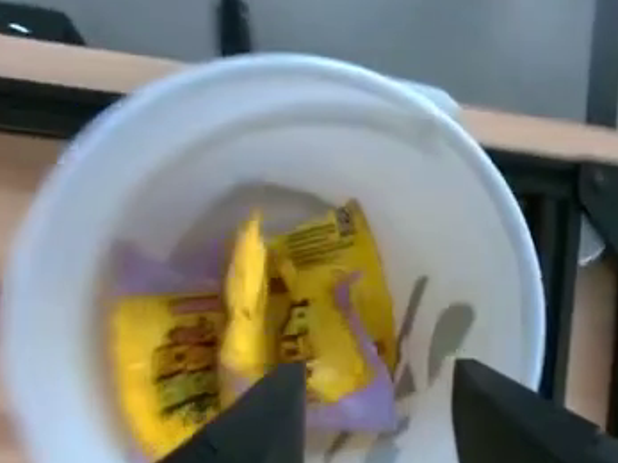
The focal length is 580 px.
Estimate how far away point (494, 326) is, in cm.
18.5
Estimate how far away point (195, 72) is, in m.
0.155
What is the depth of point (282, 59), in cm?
16.0
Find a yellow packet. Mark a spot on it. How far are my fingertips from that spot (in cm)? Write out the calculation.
Where the fingertips would meet: pixel (387, 383), depth ≈ 10.9 cm
Yellow packet: pixel (168, 328), depth ≈ 19.2 cm
Ahead = object depth - fingertip depth = 19.2 - 10.9 = 8.3 cm
Right of the fingertips ≈ -6.5 cm
Down from the fingertips ≈ -0.4 cm
Total distance = √(ahead² + right² + down²) = √(8.3² + (-6.5)² + (-0.4)²) = 10.5 cm
